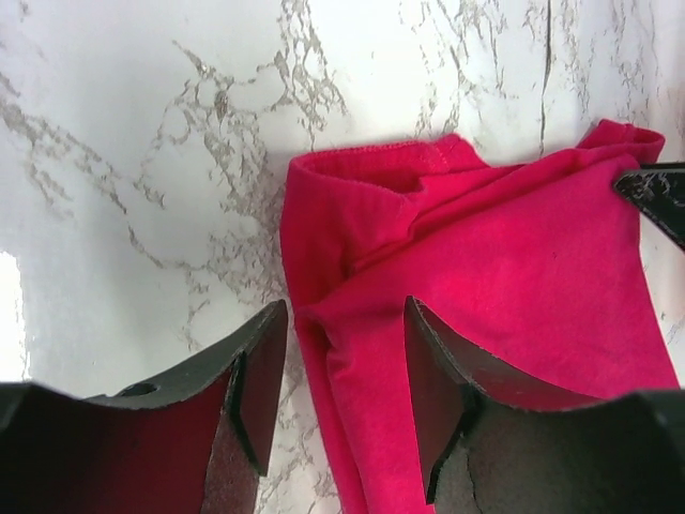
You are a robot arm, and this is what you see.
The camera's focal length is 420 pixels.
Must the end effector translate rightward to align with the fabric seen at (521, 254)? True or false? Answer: true
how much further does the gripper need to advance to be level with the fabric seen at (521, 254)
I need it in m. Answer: 0.049 meters
